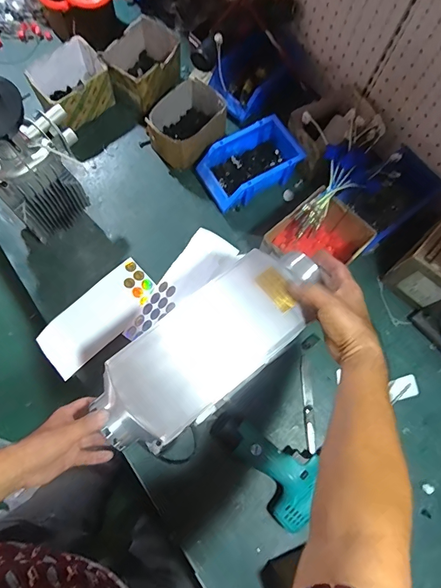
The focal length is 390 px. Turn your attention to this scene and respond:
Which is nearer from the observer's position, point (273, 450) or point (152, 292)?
point (273, 450)

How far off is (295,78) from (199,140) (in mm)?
287

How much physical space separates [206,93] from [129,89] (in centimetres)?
16.2

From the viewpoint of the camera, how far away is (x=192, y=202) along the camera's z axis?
2.710 feet

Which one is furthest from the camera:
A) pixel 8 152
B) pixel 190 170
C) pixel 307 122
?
pixel 190 170

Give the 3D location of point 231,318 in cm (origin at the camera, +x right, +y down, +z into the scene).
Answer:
(1.2, 3.4, 54.7)

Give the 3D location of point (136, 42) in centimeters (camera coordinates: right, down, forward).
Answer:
(-18.9, -55.5, 86.4)

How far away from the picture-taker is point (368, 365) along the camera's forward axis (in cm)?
46.0

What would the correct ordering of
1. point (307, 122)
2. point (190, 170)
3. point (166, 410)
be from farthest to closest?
1. point (190, 170)
2. point (307, 122)
3. point (166, 410)

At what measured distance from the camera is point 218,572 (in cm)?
64.6

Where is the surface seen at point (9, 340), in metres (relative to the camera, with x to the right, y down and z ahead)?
(-0.834, 0.186, 1.482)

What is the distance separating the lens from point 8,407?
149.3 cm

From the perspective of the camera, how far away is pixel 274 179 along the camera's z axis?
817 millimetres

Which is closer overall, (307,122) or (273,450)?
(273,450)

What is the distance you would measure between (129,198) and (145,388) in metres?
0.46

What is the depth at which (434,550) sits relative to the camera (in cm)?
67.1

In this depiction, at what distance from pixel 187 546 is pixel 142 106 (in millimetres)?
869

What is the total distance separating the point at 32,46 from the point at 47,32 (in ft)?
0.17

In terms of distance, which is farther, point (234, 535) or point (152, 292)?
point (152, 292)

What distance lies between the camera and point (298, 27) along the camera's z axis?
2.739 ft

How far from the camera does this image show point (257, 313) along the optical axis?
55.3cm

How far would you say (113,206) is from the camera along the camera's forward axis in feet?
2.69

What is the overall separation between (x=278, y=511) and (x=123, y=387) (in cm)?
33.4
